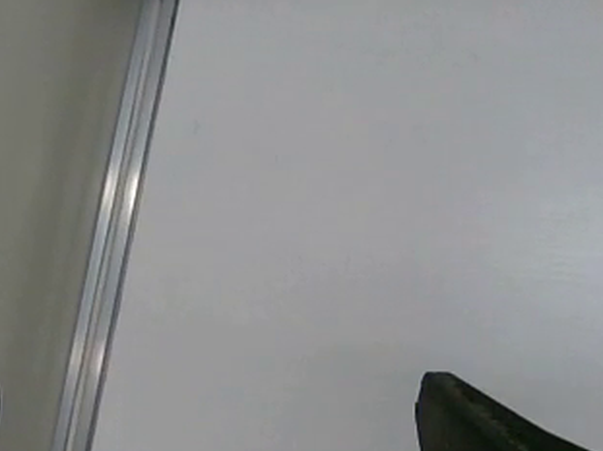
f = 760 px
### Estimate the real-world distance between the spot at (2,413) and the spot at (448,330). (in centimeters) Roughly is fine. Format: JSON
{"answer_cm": 30}

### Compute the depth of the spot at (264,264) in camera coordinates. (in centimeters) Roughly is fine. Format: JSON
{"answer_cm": 47}

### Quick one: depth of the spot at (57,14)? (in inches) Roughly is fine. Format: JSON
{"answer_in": 20}

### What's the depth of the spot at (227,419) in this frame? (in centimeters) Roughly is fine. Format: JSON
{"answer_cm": 45}

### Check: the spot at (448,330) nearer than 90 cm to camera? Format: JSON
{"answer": true}

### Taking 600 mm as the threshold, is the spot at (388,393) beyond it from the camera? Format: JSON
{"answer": false}

